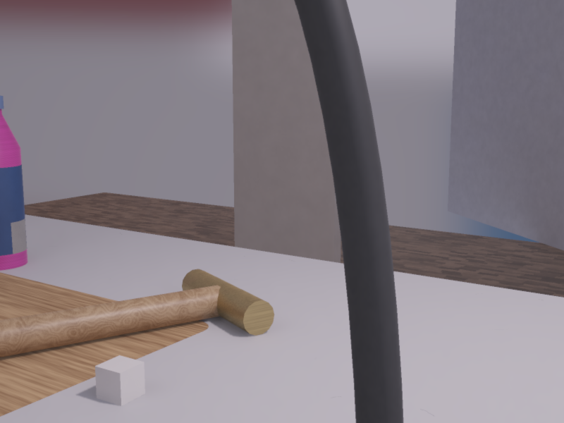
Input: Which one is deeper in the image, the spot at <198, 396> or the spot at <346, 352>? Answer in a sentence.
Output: The spot at <346, 352> is deeper.
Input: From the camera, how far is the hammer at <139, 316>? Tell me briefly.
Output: About 526 millimetres from the camera.
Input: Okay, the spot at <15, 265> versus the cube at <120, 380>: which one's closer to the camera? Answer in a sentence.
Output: Pretty sure it's the cube at <120, 380>.
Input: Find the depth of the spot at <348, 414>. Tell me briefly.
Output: 404 millimetres from the camera.
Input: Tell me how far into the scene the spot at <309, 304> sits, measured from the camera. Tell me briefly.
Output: Close to 607 millimetres.
